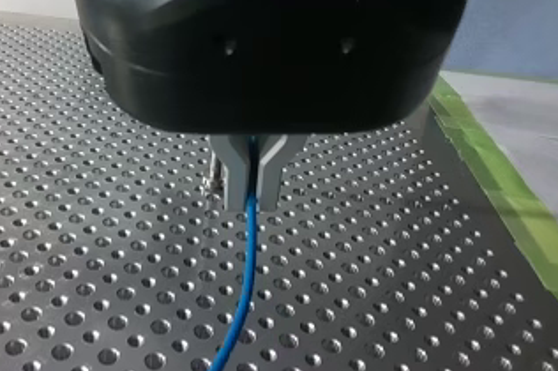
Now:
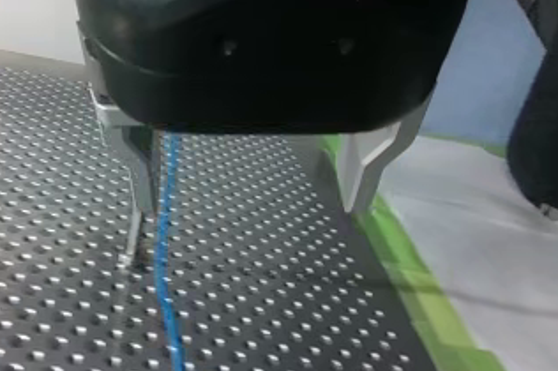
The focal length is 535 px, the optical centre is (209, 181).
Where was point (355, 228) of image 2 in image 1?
[454, 161]
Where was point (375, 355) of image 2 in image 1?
[469, 270]
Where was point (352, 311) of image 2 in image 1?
[445, 231]
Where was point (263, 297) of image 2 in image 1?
[346, 217]
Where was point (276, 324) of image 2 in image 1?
[359, 239]
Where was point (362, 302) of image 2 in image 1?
[457, 224]
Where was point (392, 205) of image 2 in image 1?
[498, 142]
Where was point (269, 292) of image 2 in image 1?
[353, 212]
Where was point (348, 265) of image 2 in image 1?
[443, 192]
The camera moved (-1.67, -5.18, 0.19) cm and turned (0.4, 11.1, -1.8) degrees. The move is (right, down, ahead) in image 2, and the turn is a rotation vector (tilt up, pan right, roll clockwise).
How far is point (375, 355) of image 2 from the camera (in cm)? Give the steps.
In image 1: (469, 270)
Lens distortion: small
Without the rotation = (469, 270) rotated by (-0.4, -11.1, 1.8) degrees = (348, 274)
Parallax in y = 274 − 355 = -81 px
Pixels from centre = 274 − 181 = 93 px
Depth = (focal length × move down − pixels from centre × move ahead) ÷ parallax = (535 × (-5.18) − 93 × 0.19) ÷ (-81) = (-2771.3 − 17.67) ÷ (-81) = -2788.97 ÷ (-81) = 34.4 cm
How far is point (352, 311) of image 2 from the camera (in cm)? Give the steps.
In image 1: (445, 231)
Lens distortion: small
Without the rotation = (445, 231) rotated by (-0.4, -11.1, 1.8) degrees = (328, 237)
Parallax in y = 237 − 311 = -74 px
Pixels from centre = 237 − 181 = 56 px
Depth = (focal length × move down − pixels from centre × move ahead) ÷ parallax = (535 × (-5.18) − 56 × 0.19) ÷ (-74) = (-2771.3 − 10.64) ÷ (-74) = -2781.94 ÷ (-74) = 37.6 cm
